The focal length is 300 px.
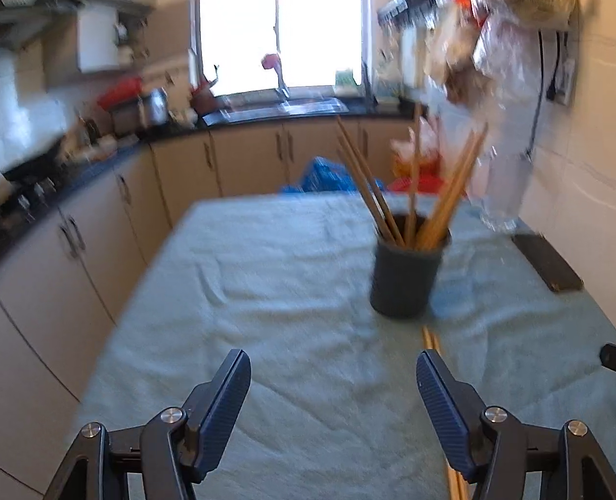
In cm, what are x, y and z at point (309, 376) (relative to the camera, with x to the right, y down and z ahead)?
(0.0, 12.1, 27.2)

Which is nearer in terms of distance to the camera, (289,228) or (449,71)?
(289,228)

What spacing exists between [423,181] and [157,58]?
1900 mm

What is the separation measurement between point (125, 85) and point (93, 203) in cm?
103.3

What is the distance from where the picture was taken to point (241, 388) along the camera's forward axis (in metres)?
0.101

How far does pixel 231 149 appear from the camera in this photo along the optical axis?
56.79 inches

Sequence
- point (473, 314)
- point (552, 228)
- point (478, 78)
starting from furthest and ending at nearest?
point (478, 78)
point (552, 228)
point (473, 314)

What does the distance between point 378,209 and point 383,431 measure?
0.197m

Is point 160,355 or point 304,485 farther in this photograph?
point 160,355

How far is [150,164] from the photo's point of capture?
1.413 meters

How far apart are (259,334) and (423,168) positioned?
1.160m

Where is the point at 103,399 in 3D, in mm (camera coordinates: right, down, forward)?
(-226, 152, 239)

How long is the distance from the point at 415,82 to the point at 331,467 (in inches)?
65.99

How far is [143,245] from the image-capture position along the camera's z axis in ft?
4.461

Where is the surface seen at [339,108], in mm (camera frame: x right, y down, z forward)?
(150, -755, 1466)

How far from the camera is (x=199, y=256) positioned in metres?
0.462

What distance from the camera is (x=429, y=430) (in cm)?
21.0

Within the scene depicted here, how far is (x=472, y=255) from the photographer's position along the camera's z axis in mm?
426

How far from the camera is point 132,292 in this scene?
123.3 cm

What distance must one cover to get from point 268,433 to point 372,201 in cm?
22.0

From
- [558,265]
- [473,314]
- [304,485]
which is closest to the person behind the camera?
[304,485]

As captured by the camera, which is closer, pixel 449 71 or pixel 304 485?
pixel 304 485

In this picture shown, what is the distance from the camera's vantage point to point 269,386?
263mm
